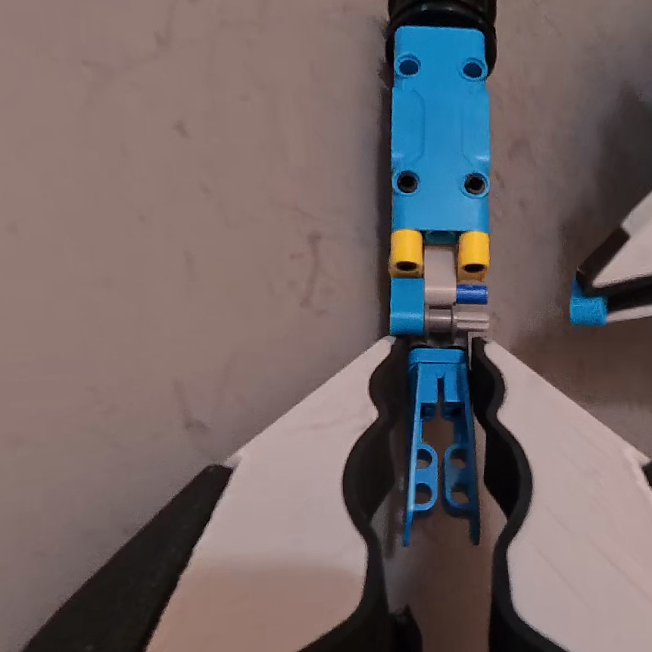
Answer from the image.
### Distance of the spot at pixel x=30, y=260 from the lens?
117 millimeters

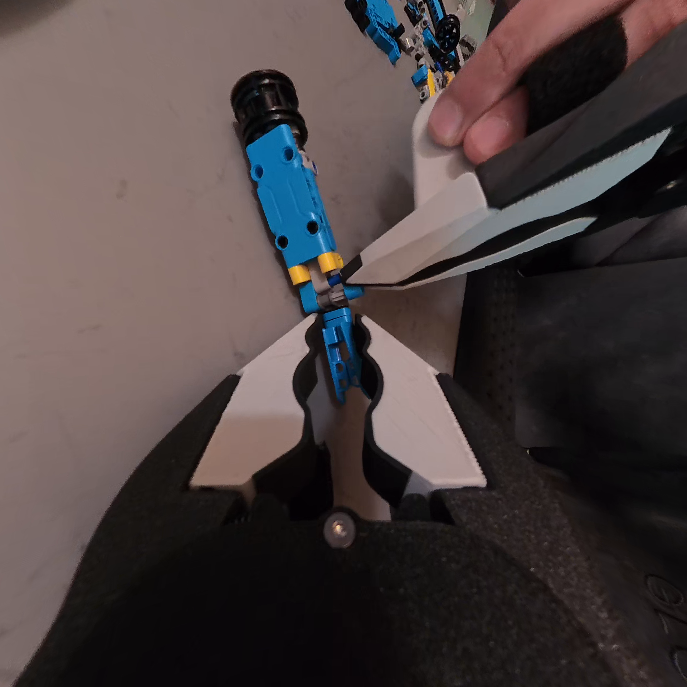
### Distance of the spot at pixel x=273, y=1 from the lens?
174 millimeters

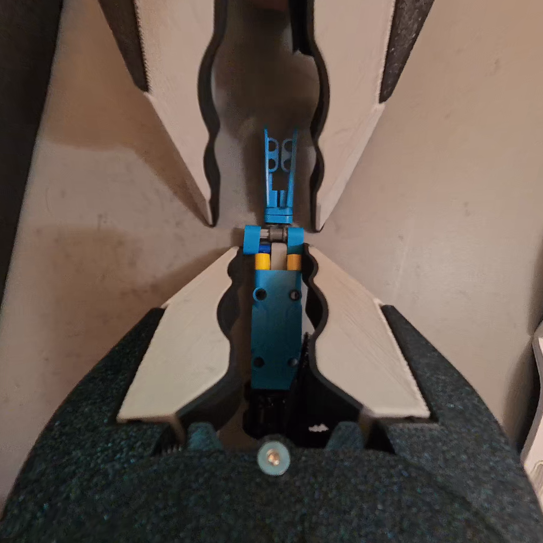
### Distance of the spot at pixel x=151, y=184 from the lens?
159 millimeters

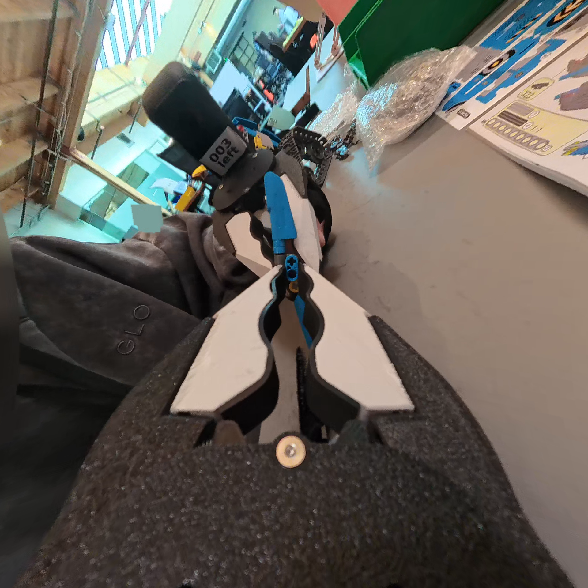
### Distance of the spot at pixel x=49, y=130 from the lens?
4317 millimeters

